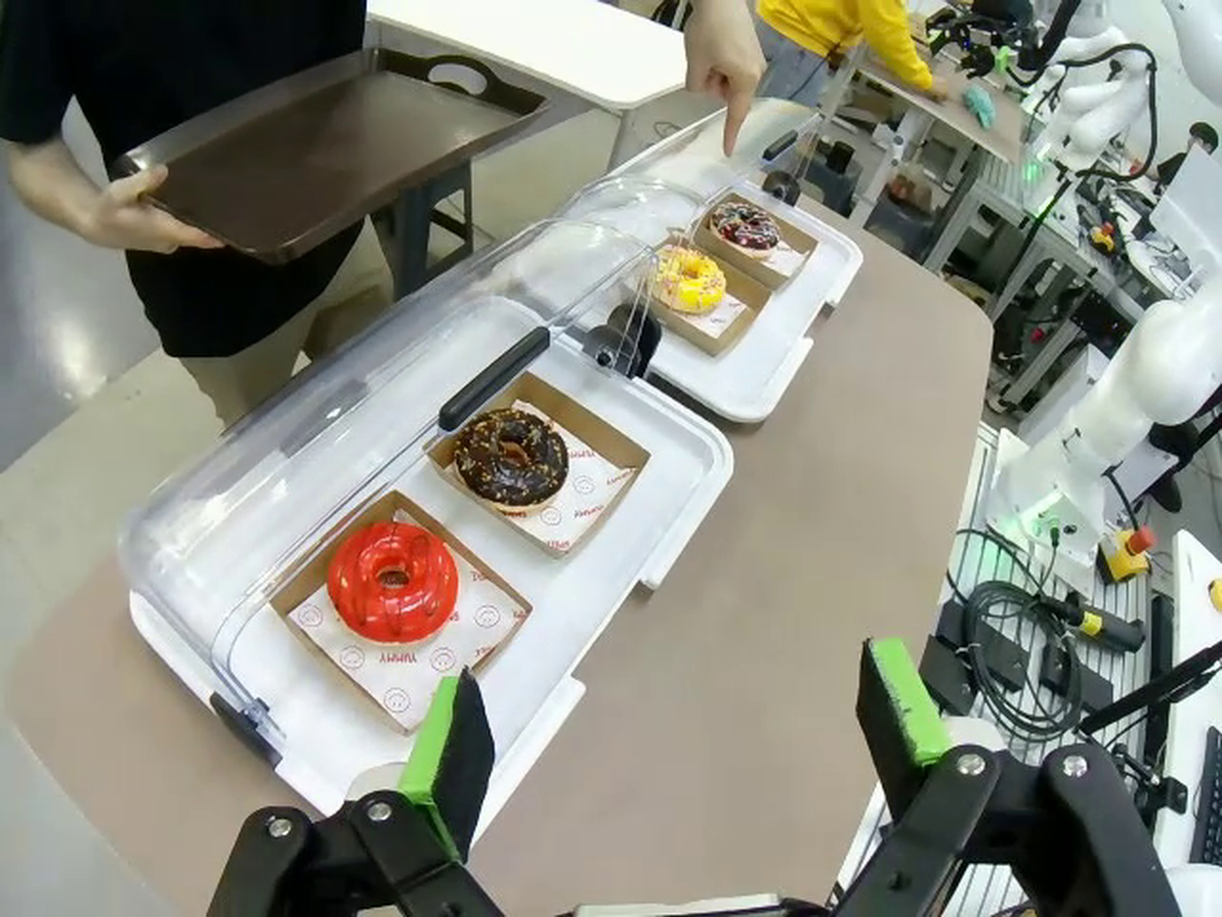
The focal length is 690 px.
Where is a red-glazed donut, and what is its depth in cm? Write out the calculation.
Position in the image: (392, 577)
Edges: (328, 573), (455, 591)
Size in pixels = √((455 − 328)² + (591 − 573)²) = 128 px
Real size ≈ 9.3 cm
Depth = focal length × real size ÷ size in pixels = 690 × 9.3 ÷ 128 = 50.1 cm
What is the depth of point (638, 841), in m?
0.460
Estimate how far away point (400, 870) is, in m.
0.085
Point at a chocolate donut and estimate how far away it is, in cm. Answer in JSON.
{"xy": [510, 457], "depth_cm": 59.0}
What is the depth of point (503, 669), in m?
0.499
